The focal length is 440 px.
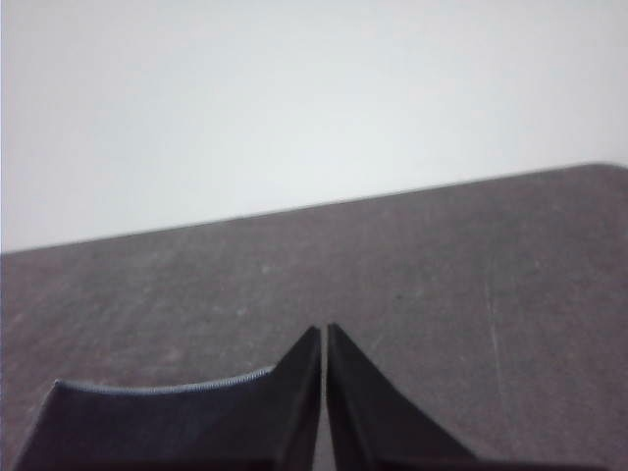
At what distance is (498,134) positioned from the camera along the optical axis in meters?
0.685

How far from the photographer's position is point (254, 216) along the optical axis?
761mm

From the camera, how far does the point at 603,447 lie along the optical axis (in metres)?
0.308

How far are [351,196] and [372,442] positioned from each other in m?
0.680

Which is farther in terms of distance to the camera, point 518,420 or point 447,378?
point 447,378

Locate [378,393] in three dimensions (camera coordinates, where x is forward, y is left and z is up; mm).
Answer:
(86, -11, -31)

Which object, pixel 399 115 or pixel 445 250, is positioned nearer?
pixel 445 250

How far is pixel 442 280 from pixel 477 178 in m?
0.281

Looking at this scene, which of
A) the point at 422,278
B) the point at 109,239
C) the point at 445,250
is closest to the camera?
the point at 422,278

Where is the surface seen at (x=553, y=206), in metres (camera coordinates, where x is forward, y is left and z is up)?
(0.610, -0.316, 0.038)

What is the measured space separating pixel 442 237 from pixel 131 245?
1.646 ft

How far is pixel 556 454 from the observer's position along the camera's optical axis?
1.018ft

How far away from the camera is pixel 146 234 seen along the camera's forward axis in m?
0.780

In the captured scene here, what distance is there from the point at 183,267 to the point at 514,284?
443 millimetres

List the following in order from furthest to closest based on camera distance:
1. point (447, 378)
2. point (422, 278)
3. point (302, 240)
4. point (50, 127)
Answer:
point (50, 127), point (302, 240), point (422, 278), point (447, 378)

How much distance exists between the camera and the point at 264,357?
0.449m

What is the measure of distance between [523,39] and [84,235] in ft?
2.537

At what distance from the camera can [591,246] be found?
514 mm

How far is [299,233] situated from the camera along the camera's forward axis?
2.220 ft

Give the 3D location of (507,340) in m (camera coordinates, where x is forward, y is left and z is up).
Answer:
(0.412, -0.171, -0.098)

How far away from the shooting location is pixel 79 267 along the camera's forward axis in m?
0.710

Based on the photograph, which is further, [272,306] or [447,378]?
[272,306]

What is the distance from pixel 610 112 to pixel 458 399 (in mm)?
539
